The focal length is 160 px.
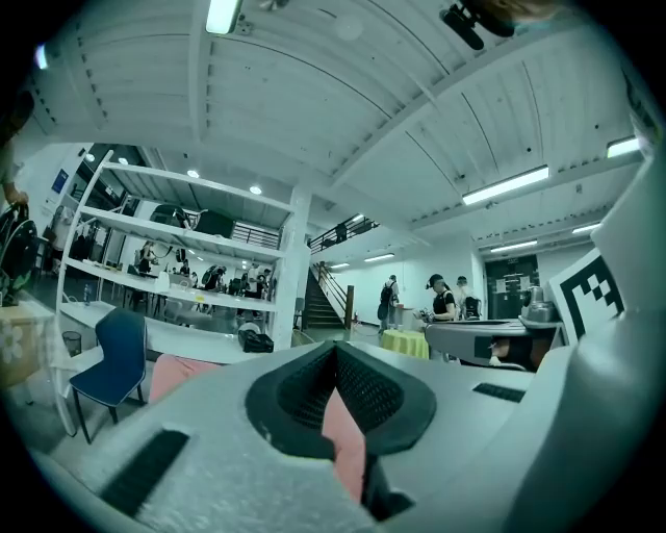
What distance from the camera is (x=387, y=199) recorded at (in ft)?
8.31

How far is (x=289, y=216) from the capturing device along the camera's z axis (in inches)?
54.86

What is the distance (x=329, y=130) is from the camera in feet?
4.67

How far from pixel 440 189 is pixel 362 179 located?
1.25 metres

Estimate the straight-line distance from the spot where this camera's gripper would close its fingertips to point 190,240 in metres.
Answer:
1.52

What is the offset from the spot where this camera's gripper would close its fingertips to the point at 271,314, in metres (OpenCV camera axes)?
(-0.585, 0.415, 1.265)

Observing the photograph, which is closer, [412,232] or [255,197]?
[255,197]

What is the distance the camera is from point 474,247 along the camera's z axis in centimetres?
322.5

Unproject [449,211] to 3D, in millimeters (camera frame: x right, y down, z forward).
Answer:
(2168, -993, 2461)

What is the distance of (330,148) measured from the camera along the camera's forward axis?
5.471ft

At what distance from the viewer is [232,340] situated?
3.844 feet

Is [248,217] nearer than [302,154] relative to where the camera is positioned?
Yes

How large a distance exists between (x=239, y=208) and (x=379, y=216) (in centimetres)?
225.0

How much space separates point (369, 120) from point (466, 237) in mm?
3526

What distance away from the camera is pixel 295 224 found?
129.7 centimetres

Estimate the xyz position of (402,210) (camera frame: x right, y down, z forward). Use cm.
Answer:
(133.6, -104.6, 279.7)

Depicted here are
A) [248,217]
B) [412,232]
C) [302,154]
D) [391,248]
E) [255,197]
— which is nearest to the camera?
[255,197]

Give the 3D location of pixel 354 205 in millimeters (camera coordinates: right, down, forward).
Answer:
(343, -952, 2412)

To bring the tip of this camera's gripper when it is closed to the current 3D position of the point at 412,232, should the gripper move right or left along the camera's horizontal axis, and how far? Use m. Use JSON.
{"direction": "right", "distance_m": 1.743}

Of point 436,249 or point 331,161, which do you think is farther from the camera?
point 436,249

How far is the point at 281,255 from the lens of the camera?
1.18m

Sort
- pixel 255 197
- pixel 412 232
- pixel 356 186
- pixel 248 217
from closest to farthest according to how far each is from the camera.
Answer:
1. pixel 255 197
2. pixel 248 217
3. pixel 356 186
4. pixel 412 232

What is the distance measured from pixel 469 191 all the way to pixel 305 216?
2.49 meters

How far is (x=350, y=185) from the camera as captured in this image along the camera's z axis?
2322mm

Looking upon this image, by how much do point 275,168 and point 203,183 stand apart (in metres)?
1.13

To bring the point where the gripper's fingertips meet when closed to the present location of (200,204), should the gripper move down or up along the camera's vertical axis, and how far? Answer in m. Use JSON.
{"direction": "up", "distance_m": 0.640}

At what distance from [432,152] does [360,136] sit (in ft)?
2.91
